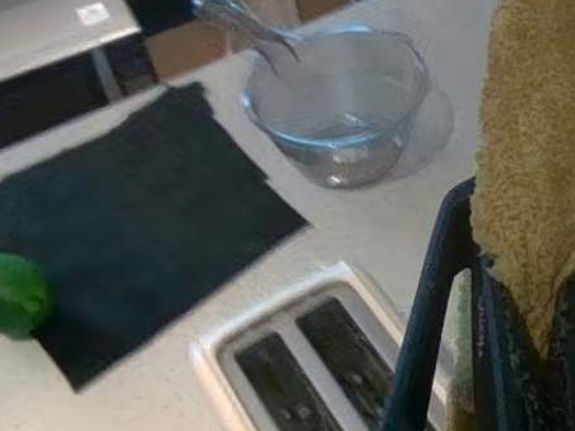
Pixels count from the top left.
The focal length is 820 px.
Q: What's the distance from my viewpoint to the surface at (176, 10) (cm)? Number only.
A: 258.6
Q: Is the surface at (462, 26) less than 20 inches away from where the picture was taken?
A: no
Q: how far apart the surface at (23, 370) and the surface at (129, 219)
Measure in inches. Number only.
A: 6.8
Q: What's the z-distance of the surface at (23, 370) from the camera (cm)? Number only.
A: 73.4
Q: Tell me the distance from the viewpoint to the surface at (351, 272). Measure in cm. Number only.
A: 52.7
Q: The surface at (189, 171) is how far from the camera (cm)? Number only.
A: 85.8
